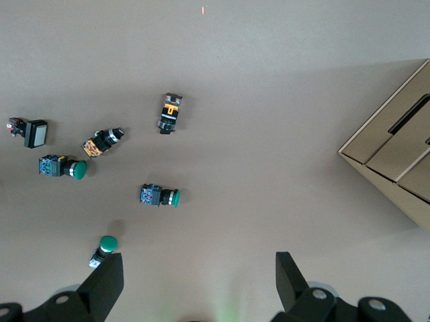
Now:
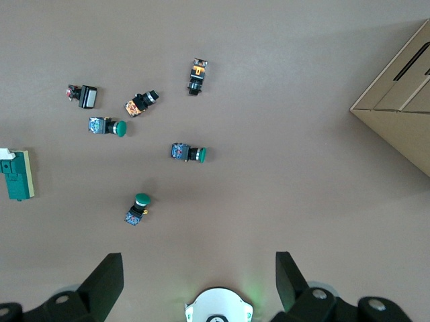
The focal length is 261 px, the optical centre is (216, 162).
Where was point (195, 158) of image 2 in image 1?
[168, 203]
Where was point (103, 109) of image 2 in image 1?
[56, 146]
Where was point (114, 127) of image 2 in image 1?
[71, 169]
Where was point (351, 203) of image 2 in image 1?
[332, 242]
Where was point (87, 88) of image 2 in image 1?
[33, 125]
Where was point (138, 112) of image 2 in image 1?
[99, 153]
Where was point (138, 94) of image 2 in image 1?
[99, 133]
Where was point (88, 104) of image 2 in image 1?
[36, 143]
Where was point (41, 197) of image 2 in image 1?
out of view
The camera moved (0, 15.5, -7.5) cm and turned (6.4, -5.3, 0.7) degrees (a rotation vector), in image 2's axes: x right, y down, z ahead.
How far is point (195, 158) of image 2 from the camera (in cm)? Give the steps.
Same point in image 1: (168, 203)
Lens distortion: small
With the camera's turn undone = (168, 203) rotated by (-6.4, 5.3, -0.7) degrees = (192, 233)
Disparity in y = 233 - 158 = 75 px
Pixels from centre = 233 - 162 = 71 px
Depth = (focal length · move down - pixels from centre · move ahead) / disparity = (261 · 15.5 - 71 · (-7.5)) / 75 = (4045.5 - (-532.5)) / 75 = 4578 / 75 = 61.0 cm
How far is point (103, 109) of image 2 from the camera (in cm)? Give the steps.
Same point in image 1: (56, 146)
Lens distortion: small
With the camera's turn undone = (56, 146) rotated by (-6.4, 5.3, -0.7) degrees = (88, 177)
Disparity in y = 177 - 109 = 68 px
Pixels from centre = 177 - 162 = 15 px
Depth = (focal length · move down - pixels from centre · move ahead) / disparity = (261 · 15.5 - 15 · (-7.5)) / 68 = (4045.5 - (-112.5)) / 68 = 4158 / 68 = 61.1 cm
